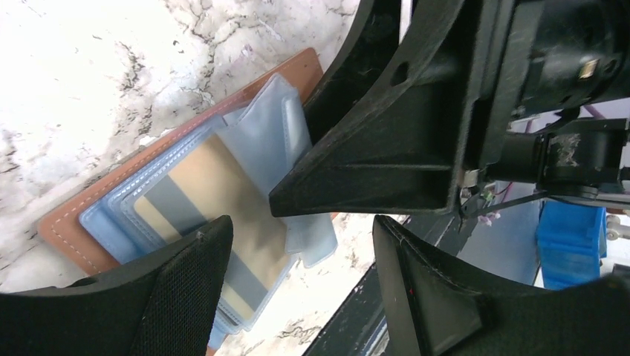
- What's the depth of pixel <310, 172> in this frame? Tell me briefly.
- The depth of pixel <310, 172> is 13.5 centimeters.
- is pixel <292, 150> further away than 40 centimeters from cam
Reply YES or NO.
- NO
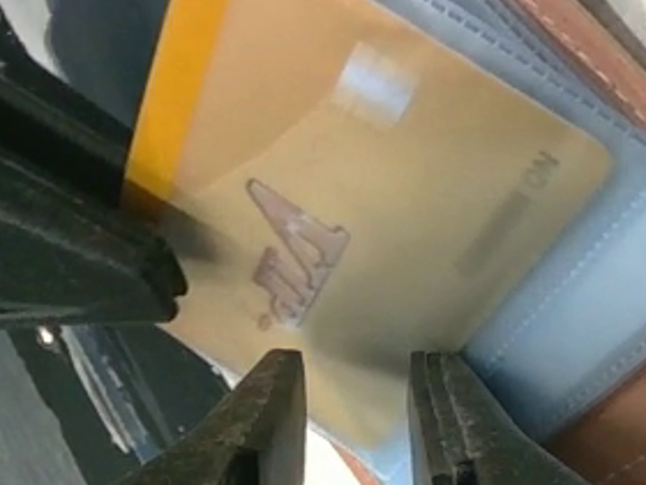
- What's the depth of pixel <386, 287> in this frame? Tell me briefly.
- The depth of pixel <386, 287> is 13.9 centimeters.
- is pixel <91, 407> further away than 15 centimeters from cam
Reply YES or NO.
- YES
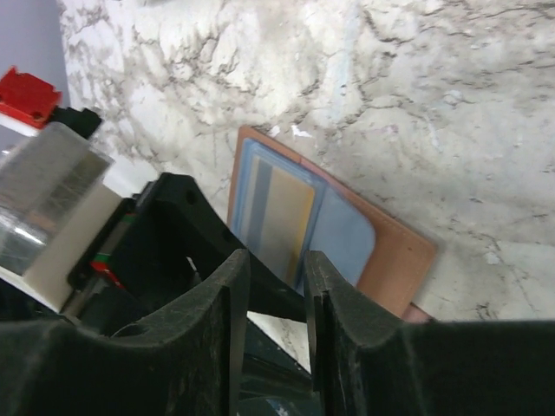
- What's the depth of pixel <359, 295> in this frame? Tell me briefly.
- The depth of pixel <359, 295> is 9.5 centimeters.
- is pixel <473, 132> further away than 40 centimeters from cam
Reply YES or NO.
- NO
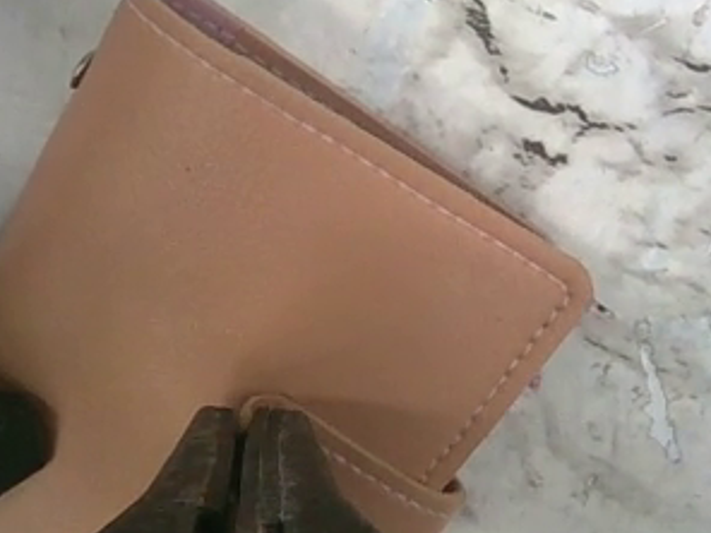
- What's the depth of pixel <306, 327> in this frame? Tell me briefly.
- The depth of pixel <306, 327> is 15.1 centimeters.
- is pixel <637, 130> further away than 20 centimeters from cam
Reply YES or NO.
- NO
